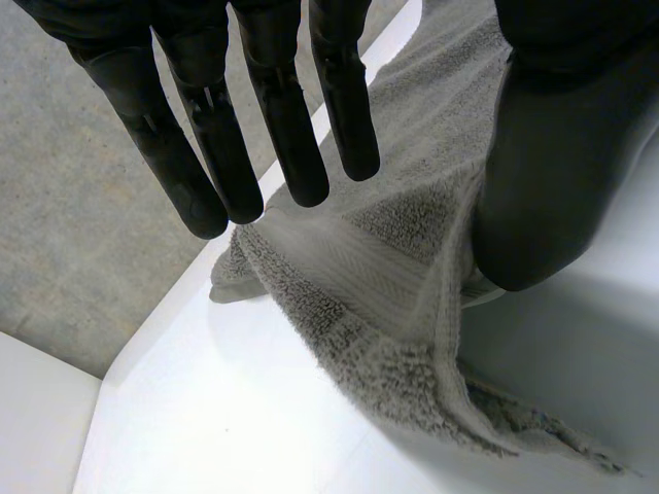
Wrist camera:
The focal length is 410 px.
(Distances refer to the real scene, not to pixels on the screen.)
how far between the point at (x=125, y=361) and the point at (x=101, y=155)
11.8 inches
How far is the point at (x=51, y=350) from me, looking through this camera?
24.2 inches
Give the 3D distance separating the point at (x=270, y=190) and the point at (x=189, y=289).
7.1 inches
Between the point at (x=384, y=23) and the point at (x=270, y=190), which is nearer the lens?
the point at (x=270, y=190)
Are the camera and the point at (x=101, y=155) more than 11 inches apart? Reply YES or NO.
YES
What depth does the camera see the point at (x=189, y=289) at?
22.1 inches
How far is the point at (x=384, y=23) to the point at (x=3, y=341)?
30.3 inches
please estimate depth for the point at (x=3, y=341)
22.1 inches
